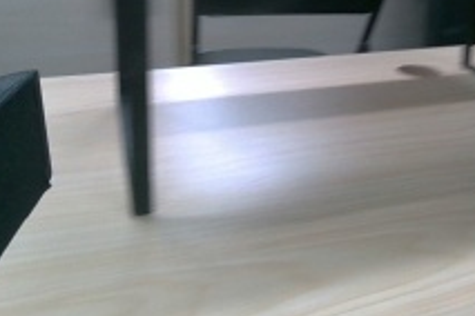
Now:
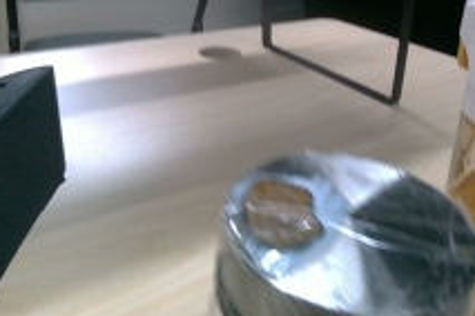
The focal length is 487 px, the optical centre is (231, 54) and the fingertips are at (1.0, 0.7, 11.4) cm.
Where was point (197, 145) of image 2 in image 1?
[401, 162]
